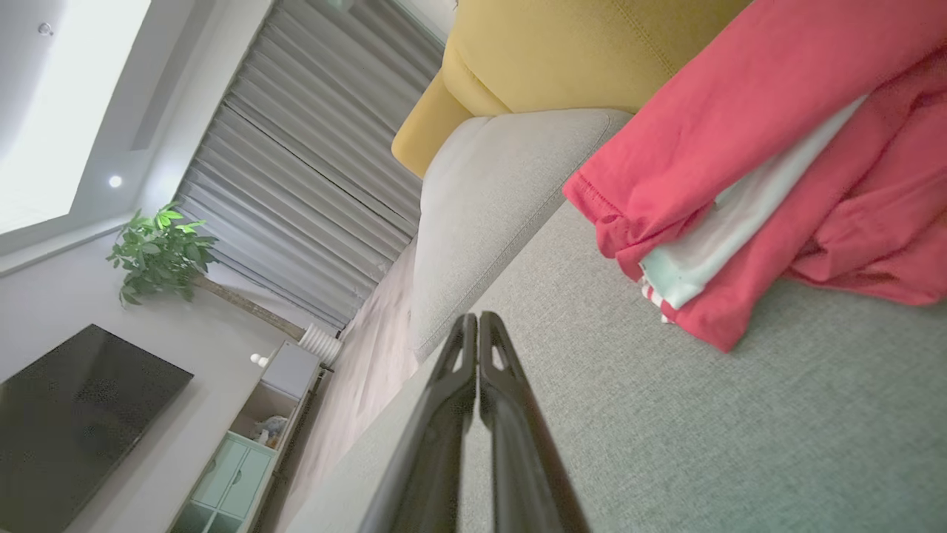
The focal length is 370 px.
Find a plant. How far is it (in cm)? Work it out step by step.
Location: (159, 251)
Endpoints: (107, 257), (212, 249)
Apparent size = √((212 − 107)² + (257 − 249)²) = 105 px
Real size ≈ 82.9 cm
Depth = focal length × real size / apparent size = 370 × 82.9 / 105 = 292.1 cm
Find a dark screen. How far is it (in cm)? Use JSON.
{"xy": [67, 414], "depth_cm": 183.4}
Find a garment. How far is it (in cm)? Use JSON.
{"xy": [776, 134], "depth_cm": 13.9}
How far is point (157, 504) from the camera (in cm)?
186.5
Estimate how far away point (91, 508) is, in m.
1.67
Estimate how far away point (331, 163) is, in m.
3.44
